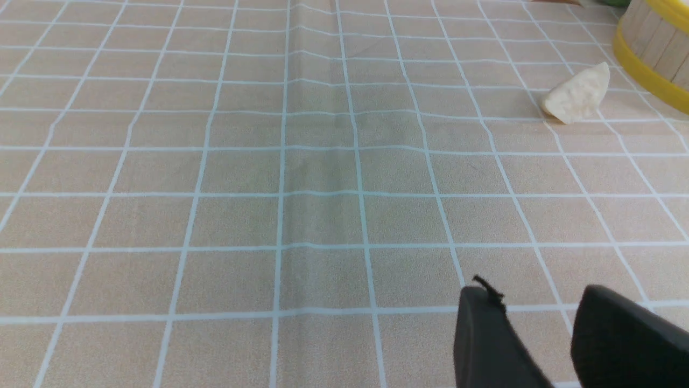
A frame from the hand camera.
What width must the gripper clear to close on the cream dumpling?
0.032 meters
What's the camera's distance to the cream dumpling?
0.373 meters
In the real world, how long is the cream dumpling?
0.054 meters
